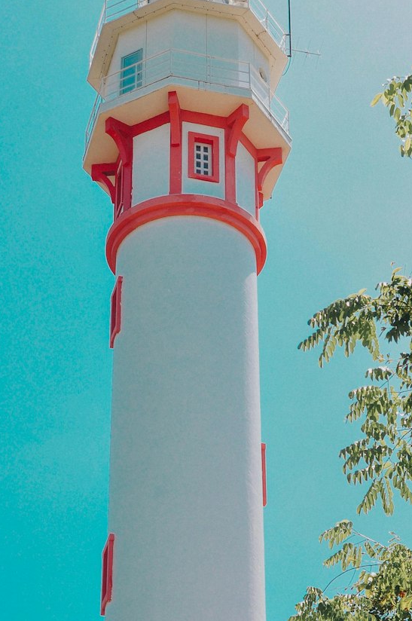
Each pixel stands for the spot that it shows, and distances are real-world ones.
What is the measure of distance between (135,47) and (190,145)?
10.8 feet

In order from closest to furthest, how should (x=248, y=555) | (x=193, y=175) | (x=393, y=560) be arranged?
(x=393, y=560) → (x=248, y=555) → (x=193, y=175)

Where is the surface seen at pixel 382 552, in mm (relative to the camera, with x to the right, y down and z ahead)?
(1831, 2506, 11828)

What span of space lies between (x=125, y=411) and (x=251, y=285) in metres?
3.94

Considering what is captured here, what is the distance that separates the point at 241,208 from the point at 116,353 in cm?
399

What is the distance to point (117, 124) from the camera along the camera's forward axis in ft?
80.8

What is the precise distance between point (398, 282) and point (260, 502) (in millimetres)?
9998

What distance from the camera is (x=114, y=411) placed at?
844 inches

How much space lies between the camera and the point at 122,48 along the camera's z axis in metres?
25.9

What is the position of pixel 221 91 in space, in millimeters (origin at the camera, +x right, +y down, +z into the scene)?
(326, -4542, 24044)

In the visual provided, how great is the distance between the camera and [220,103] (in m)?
24.2

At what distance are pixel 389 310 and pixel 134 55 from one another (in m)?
15.4

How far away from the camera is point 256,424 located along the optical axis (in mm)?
21256

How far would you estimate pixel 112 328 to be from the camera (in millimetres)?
23012

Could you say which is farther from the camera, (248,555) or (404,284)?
(248,555)

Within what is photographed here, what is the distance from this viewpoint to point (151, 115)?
24456 mm

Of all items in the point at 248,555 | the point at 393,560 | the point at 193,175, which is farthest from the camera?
the point at 193,175

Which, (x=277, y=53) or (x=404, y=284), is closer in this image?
(x=404, y=284)

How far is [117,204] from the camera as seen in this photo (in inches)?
968

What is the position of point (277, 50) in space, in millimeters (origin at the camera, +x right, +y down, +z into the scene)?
(1622, -5901, 26328)

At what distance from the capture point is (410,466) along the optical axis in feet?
37.7

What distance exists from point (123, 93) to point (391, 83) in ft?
45.6

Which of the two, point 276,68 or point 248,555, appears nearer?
point 248,555
